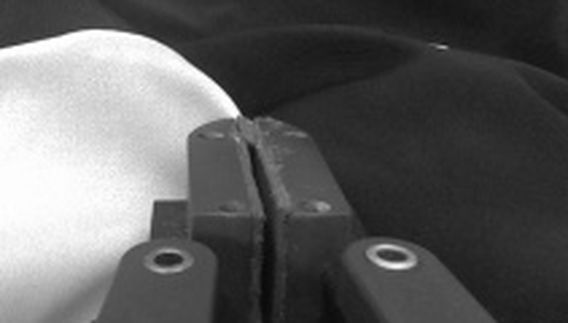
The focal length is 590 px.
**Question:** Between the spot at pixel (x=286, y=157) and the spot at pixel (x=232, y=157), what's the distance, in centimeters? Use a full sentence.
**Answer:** Taking depth into account, the spot at pixel (x=286, y=157) and the spot at pixel (x=232, y=157) are 0.9 cm apart.

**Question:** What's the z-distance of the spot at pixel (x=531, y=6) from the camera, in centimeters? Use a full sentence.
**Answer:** The distance from the camera to the spot at pixel (x=531, y=6) is 15.2 cm.

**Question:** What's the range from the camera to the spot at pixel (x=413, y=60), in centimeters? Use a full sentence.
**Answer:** From where the picture was taken, the spot at pixel (x=413, y=60) is about 12.1 cm away.

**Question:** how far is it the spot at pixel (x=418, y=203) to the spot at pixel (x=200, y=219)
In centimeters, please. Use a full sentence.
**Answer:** Going straight from the spot at pixel (x=418, y=203) to the spot at pixel (x=200, y=219) covers 4.2 cm.

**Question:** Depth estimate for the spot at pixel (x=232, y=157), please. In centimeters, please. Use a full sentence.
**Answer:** Measured from the camera, the spot at pixel (x=232, y=157) is 9.9 cm away.

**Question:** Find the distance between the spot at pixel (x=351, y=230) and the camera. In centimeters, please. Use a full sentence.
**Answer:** The camera sees the spot at pixel (x=351, y=230) at a depth of 8.4 cm.

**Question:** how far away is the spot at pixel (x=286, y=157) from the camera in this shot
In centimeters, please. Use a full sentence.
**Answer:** Looking through the camera, the spot at pixel (x=286, y=157) is about 10.0 cm away.

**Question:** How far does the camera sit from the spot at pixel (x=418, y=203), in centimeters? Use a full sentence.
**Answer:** From the lens, the spot at pixel (x=418, y=203) is about 10.5 cm away.

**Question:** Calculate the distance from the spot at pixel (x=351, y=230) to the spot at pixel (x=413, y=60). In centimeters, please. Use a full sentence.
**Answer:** Measured point to point, the spot at pixel (x=351, y=230) and the spot at pixel (x=413, y=60) are 5.0 cm apart.

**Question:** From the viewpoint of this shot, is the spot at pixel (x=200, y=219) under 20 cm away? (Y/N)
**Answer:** Y

